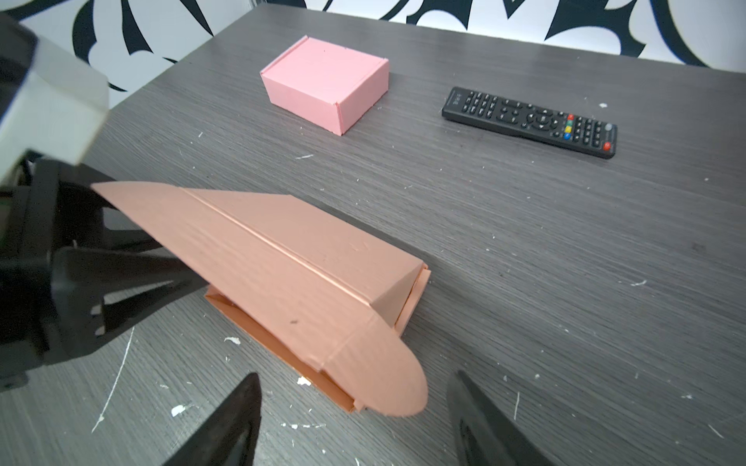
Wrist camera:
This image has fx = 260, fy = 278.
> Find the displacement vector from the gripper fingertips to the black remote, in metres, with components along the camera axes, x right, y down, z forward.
[0.142, -0.187, 0.207]
